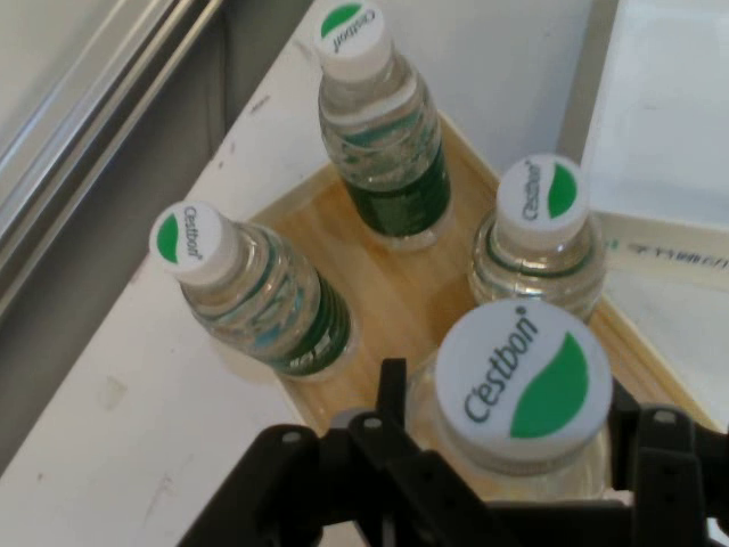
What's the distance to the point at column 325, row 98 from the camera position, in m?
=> 0.327 metres
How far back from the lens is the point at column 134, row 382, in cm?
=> 47.4 centimetres
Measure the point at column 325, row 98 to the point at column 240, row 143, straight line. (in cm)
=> 20.9 centimetres
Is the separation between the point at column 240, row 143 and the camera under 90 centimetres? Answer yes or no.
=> yes
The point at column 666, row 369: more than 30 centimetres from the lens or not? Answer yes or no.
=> yes
